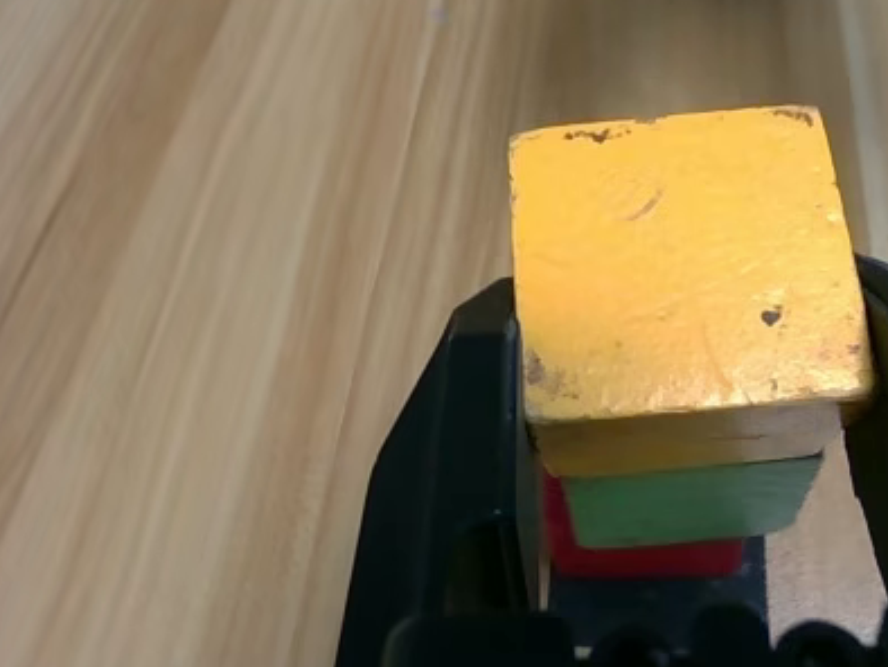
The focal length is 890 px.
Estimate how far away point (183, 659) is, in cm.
19.9
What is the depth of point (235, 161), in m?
0.274
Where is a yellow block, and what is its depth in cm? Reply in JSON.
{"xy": [688, 291], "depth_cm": 10.6}
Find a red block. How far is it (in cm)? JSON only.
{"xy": [688, 559], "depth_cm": 18.8}
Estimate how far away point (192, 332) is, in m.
0.244
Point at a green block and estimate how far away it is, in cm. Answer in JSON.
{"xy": [733, 499], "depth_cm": 13.0}
